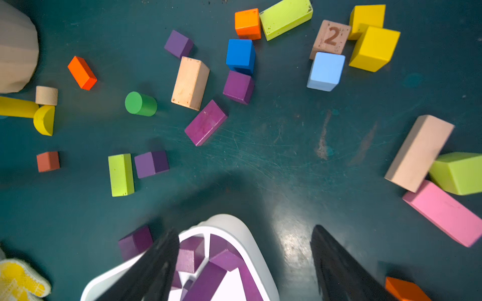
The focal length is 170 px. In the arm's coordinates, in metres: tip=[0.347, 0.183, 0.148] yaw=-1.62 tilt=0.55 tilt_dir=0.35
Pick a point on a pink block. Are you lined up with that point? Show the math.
Pink block: pixel (430, 201)
Where the gripper would land: (264, 188)
Gap right in the picture ≈ 0.172 m
Gap up in the picture ≈ -0.001 m
Picture right, in the arm's axes = (cos(yaw), sin(yaw)) = (cos(-1.62), sin(-1.62)) = (-0.049, -0.999)
Picture up, in the arm's axes = (-sin(yaw), cos(yaw)) = (0.999, -0.049)
Move = gap right × picture right + gap up × picture up = 0.172 × (-0.049, -0.999) + (-0.001) × (0.999, -0.049) = (-0.009, -0.172) m
Target = tip + move = (0.347, 0.183) + (-0.009, -0.172) = (0.338, 0.011) m
Length of the move = √((-0.009)² + (-0.172)²) = 0.172 m
Lined up (within 0.02 m)? 0.172 ≥ 0.02, so no
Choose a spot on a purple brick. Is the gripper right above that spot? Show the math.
Purple brick: pixel (211, 117)
Where the gripper would land: (264, 188)
Gap right in the picture ≈ -0.069 m
Gap up in the picture ≈ 0.088 m
Picture right, in the arm's axes = (cos(yaw), sin(yaw)) = (cos(-1.62), sin(-1.62)) = (-0.049, -0.999)
Picture up, in the arm's axes = (-sin(yaw), cos(yaw)) = (0.999, -0.049)
Move = gap right × picture right + gap up × picture up = -0.069 × (-0.049, -0.999) + 0.088 × (0.999, -0.049) = (0.091, 0.065) m
Target = tip + move = (0.347, 0.183) + (0.091, 0.065) = (0.438, 0.248) m
Length of the move = √(0.091² + 0.065²) = 0.112 m
Lined up (within 0.02 m)? 0.112 ≥ 0.02, so no
